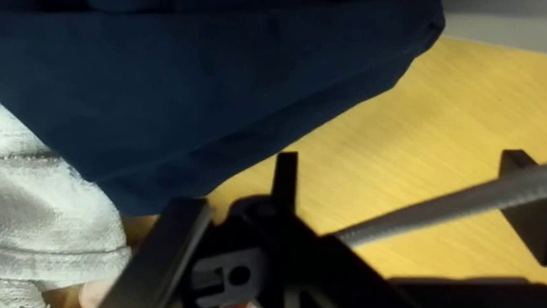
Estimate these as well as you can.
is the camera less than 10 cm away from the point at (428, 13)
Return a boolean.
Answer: False
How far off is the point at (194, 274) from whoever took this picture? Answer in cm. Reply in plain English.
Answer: The distance from the camera to the point at (194, 274) is 10.3 cm.
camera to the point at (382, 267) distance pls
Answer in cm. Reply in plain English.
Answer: The point at (382, 267) is at a depth of 34.1 cm.
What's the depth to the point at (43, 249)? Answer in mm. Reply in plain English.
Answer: From where the picture was taken, the point at (43, 249) is about 261 mm away.
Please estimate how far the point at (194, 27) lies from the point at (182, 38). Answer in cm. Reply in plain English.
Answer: The actual distance between the point at (194, 27) and the point at (182, 38) is close to 0.7 cm.
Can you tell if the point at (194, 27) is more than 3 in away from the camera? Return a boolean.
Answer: True
